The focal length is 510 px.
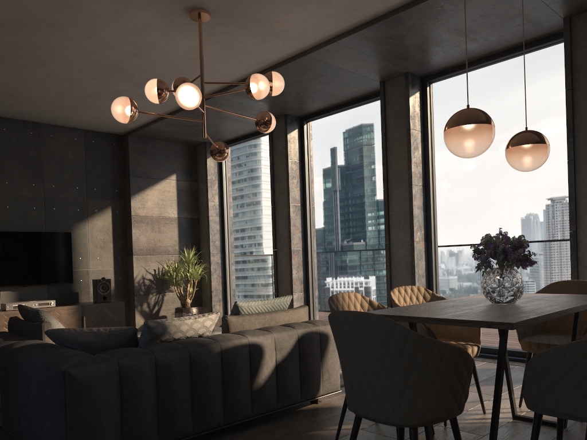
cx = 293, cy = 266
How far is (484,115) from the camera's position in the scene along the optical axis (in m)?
2.38

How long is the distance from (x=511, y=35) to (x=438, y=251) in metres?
2.18

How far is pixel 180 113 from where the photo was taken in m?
6.56

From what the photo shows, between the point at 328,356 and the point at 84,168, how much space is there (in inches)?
212

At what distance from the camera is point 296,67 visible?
5.16 metres

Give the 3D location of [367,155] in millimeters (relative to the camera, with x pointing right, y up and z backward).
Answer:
(901, 1356, -6191)

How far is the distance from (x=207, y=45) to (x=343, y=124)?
7.51 feet

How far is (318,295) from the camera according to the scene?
22.5ft

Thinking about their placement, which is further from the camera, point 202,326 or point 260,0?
point 260,0

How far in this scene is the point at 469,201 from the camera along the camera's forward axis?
207 inches

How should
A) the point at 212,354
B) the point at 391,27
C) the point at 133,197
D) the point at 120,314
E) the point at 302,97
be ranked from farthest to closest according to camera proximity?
the point at 133,197, the point at 120,314, the point at 302,97, the point at 391,27, the point at 212,354

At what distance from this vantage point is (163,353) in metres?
2.74

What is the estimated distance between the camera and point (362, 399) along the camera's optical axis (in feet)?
6.67

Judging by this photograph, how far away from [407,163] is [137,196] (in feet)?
13.9

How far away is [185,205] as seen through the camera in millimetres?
8256

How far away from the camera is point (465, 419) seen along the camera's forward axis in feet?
10.5

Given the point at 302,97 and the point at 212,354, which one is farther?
the point at 302,97

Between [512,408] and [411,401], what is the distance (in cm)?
163

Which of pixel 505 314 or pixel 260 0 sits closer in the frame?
pixel 505 314

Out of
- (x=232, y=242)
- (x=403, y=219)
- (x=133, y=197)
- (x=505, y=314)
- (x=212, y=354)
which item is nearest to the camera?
(x=505, y=314)

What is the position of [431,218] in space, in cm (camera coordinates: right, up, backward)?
(152, 52, -554)

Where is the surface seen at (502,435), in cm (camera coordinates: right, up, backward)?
(119, -97, -289)

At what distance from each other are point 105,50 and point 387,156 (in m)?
3.05
